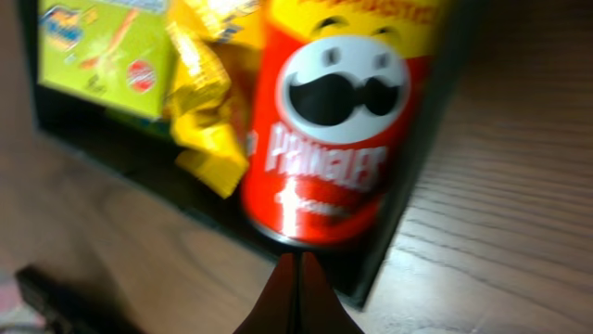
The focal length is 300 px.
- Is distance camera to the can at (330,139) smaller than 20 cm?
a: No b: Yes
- b
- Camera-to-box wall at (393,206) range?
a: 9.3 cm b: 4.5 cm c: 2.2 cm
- a
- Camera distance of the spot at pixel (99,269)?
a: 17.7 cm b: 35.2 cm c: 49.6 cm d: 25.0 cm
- b
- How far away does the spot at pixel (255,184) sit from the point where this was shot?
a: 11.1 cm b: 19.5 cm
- a
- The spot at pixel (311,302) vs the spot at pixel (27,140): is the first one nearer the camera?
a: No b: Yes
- b
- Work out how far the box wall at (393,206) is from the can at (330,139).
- 2.9 cm
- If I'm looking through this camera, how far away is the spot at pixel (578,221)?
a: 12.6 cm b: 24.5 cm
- a
